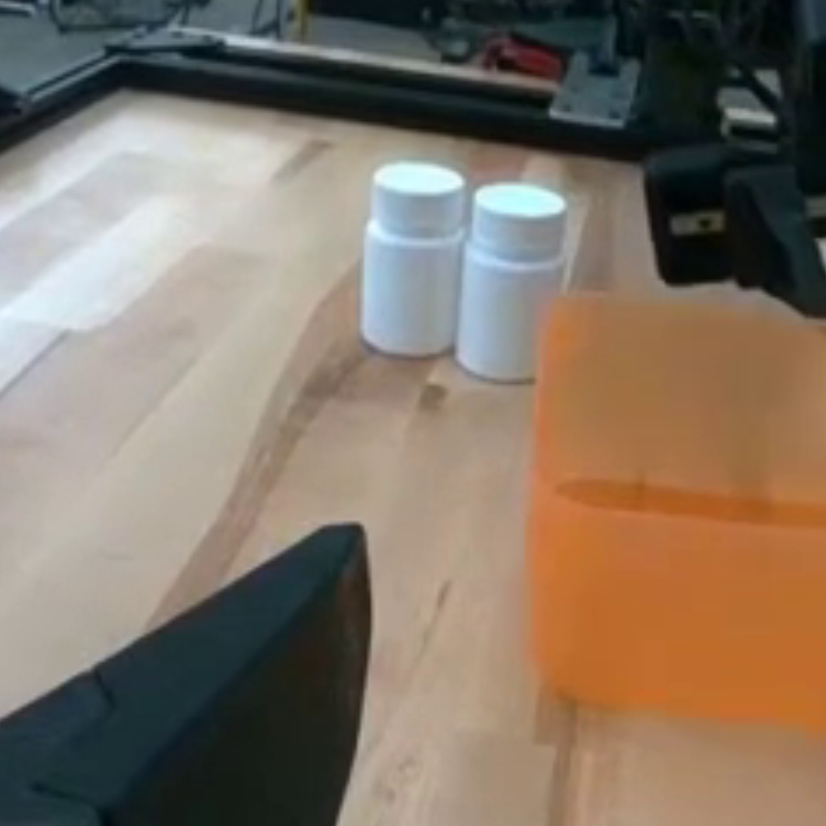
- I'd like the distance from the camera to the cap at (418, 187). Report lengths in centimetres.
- around 43.0 centimetres
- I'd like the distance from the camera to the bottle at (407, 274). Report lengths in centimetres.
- around 44.0 centimetres
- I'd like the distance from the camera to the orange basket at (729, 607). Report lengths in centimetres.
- around 28.2 centimetres
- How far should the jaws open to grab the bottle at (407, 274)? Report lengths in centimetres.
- around 3.6 centimetres
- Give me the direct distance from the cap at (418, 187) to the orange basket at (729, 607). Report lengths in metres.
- around 0.219 metres
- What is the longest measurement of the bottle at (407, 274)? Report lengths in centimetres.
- around 7.5 centimetres
